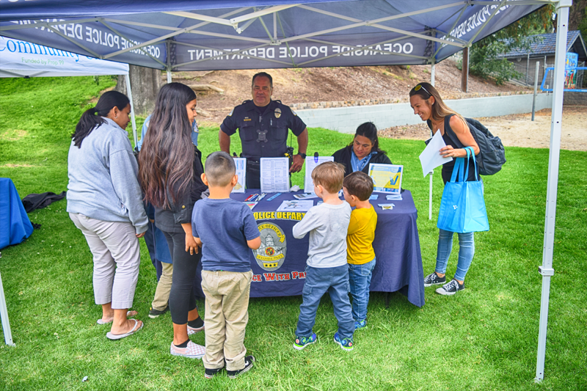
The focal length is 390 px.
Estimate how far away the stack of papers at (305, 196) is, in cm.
307.8
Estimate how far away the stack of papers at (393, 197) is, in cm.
298.8
